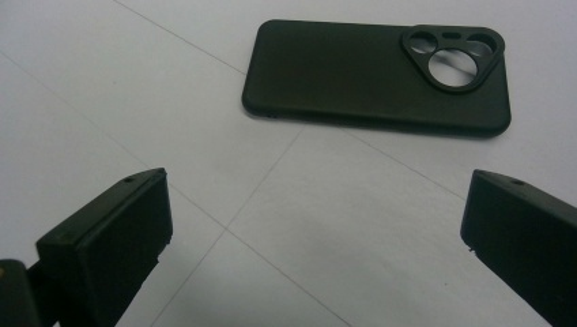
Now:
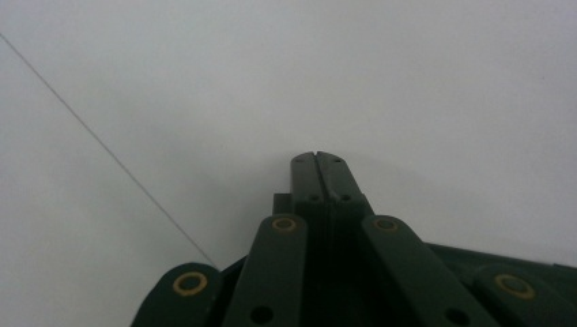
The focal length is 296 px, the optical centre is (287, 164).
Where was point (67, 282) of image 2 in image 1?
[154, 88]
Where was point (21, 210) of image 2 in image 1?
[128, 64]
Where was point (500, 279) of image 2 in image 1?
on the gripper
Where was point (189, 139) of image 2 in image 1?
[211, 21]
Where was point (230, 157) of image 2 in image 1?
[232, 24]
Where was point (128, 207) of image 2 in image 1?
[183, 52]
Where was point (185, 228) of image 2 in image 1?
[213, 54]
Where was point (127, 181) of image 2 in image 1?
[182, 43]
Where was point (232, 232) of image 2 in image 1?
[236, 51]
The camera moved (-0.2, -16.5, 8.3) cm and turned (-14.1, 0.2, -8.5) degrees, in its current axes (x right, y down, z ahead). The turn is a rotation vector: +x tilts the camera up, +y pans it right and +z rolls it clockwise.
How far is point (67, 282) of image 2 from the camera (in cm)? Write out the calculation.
In image 1: (154, 88)
Lens distortion: small
Without the rotation = (154, 88) rotated by (14.1, -0.2, 8.5) degrees = (158, -19)
Parallax in y = -19 - 282 = -301 px
Pixels from centre = -19 - 164 = -183 px
Depth = (focal length * move down - pixels from centre * move ahead) / parallax = (296 * (-16.5) - (-183) * 8.3) / (-301) = (-4884 - (-1518.9)) / (-301) = -3365.1 / (-301) = 11.2 cm
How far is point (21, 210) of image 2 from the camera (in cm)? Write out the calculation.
In image 1: (128, 64)
Lens distortion: small
Without the rotation = (128, 64) rotated by (14.1, -0.2, 8.5) degrees = (129, -54)
Parallax in y = -54 - 210 = -264 px
Pixels from centre = -54 - 164 = -218 px
Depth = (focal length * move down - pixels from centre * move ahead) / parallax = (296 * (-16.5) - (-218) * 8.3) / (-264) = (-4884 - (-1809.4)) / (-264) = -3074.6 / (-264) = 11.6 cm
